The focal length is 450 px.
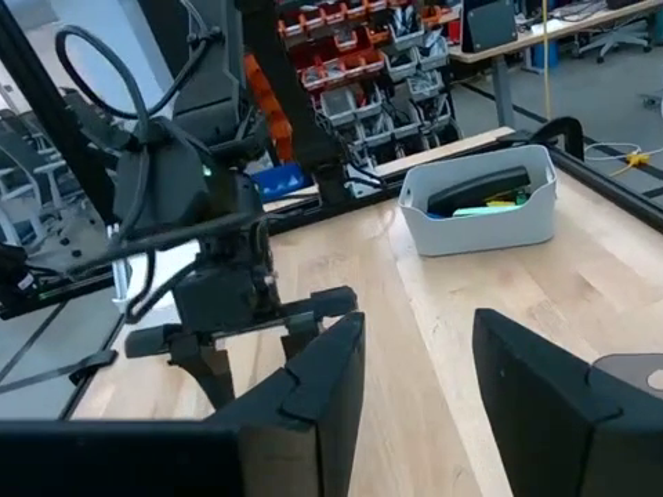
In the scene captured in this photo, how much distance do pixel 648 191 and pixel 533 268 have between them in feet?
6.72

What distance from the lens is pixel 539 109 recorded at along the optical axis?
3473 millimetres

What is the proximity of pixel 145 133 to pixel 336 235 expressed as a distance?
1.483ft

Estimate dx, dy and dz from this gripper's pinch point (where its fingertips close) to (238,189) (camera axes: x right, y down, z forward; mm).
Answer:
(-90, -63, 234)

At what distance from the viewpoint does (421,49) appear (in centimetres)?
218.3

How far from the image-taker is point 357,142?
7.859 feet

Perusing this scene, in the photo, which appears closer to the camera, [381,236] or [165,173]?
[165,173]

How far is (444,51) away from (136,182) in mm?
2216

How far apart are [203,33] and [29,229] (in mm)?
3584

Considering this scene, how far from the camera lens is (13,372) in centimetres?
248.8

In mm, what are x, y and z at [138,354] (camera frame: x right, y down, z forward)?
(-148, 82, 361)

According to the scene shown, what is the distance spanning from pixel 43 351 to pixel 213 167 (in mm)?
2778

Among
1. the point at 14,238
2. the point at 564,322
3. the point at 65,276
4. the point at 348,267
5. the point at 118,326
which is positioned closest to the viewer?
the point at 564,322

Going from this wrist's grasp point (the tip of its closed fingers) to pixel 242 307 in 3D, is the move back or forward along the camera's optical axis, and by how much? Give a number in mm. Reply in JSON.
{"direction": "forward", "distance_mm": 197}

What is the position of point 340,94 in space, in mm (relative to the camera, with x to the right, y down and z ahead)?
(53, -808, 2348)

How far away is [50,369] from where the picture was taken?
2388 mm

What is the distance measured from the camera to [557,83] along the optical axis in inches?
154.04

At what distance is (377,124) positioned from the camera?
2378 millimetres

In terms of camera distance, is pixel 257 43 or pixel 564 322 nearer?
pixel 564 322

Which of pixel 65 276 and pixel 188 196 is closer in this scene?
pixel 188 196

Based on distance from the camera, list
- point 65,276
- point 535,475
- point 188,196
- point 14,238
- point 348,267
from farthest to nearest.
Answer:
point 14,238, point 65,276, point 348,267, point 188,196, point 535,475

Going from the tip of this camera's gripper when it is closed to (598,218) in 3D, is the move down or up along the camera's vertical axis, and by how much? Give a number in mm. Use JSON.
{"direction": "up", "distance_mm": 57}

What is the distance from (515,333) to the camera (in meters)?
0.09

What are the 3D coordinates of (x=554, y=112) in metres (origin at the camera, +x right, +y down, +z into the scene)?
(1.746, -1.066, 3.328)

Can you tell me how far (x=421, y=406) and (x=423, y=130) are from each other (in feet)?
7.07

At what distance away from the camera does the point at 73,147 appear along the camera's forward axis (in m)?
0.72

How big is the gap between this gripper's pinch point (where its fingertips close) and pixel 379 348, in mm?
380
